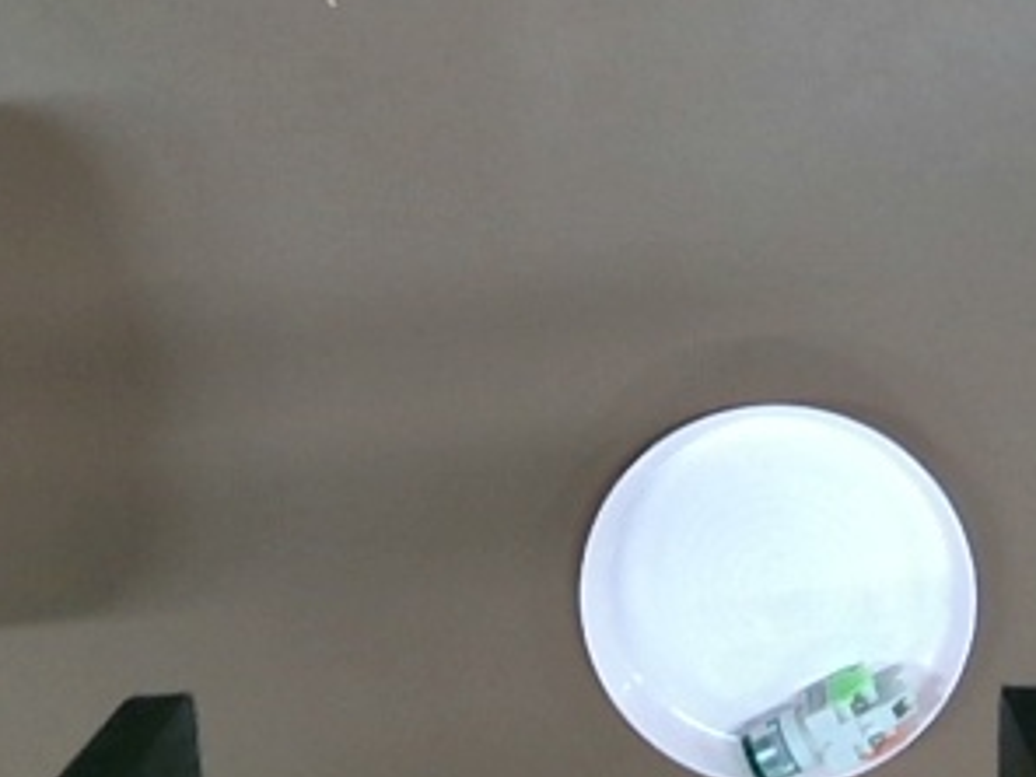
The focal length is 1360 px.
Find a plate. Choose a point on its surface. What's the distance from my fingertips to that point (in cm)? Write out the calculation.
Where the fingertips would meet: at (601, 715), depth ≈ 16.4 cm
Plate: at (771, 558), depth ≈ 63.8 cm
Forward = object depth − fingertip depth = 63.8 − 16.4 = 47.4 cm
Right of the fingertips ≈ 4.9 cm
Down from the fingertips ≈ 9.8 cm
Straight-line distance = √(forward² + right² + down²) = √(47.4² + 4.9² + 9.8²) = 48.6 cm
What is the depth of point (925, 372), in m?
0.634
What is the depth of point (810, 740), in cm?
62.6
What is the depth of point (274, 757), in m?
0.667
